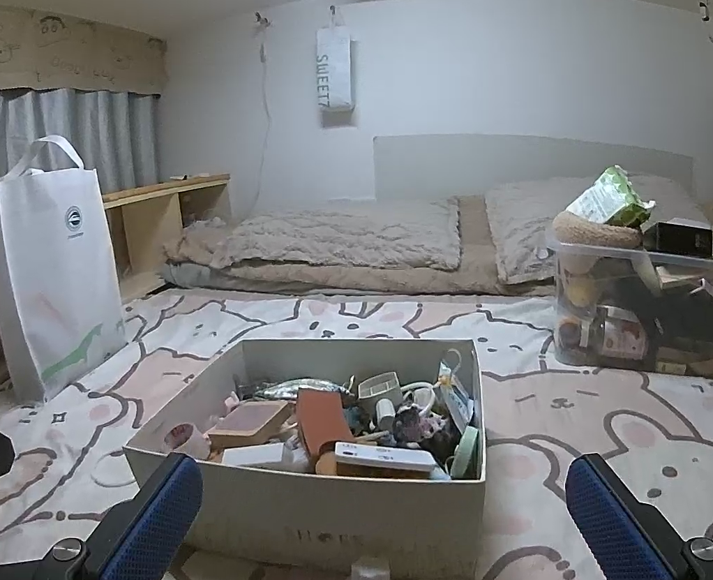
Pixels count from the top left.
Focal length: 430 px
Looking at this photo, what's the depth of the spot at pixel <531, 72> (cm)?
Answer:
123.4 centimeters
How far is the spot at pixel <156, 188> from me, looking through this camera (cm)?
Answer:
115.2 centimeters
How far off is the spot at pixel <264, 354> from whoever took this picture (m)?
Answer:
0.560 meters
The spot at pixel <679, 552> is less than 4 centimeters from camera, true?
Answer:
No
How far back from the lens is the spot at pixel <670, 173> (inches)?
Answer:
47.4 inches
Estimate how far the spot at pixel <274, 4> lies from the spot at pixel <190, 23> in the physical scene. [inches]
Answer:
13.5 inches
